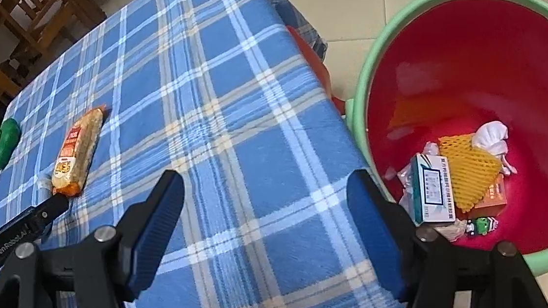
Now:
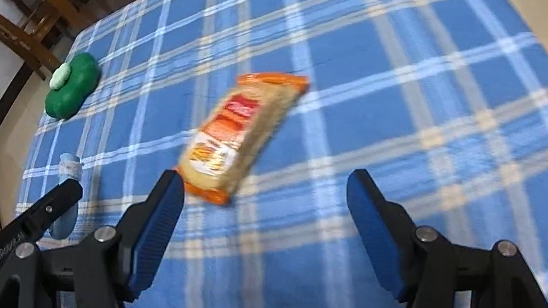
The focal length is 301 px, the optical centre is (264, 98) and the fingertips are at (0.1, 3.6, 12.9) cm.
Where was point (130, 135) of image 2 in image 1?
[34, 169]
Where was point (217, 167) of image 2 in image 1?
[64, 171]
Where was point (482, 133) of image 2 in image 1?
[207, 117]
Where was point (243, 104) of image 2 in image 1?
[74, 131]
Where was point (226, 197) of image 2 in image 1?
[79, 188]
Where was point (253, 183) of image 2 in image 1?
[88, 178]
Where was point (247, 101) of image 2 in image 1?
[76, 129]
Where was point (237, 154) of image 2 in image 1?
[75, 159]
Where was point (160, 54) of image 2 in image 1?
[51, 110]
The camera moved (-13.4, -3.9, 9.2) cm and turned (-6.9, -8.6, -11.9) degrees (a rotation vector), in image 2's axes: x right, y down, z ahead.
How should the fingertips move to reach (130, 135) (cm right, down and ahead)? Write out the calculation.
Same point in image 1: (34, 169)
Lens distortion: too large to triangulate
Depth ≈ 25.0 cm
Right of the camera ≈ -12.0 cm
Down from the camera ≈ 3.3 cm
From the fingertips = (right, down, depth) - fingertips = (-12.0, 3.3, 25.0) - (0.1, 3.6, 12.9) = (-12.1, -0.3, 12.1) cm
If I closed now, would that point be between the fingertips? no
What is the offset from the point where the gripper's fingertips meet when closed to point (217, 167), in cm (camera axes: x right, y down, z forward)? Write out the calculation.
Same point in image 1: (64, 171)
Lens distortion: too large to triangulate
Depth ≈ 17.3 cm
Right of the camera ≈ -2.8 cm
Down from the camera ≈ 4.1 cm
From the fingertips = (right, down, depth) - fingertips = (-2.8, 4.1, 17.3) - (0.1, 3.6, 12.9) = (-2.9, 0.5, 4.4) cm
If I closed now, would that point be between the fingertips? no
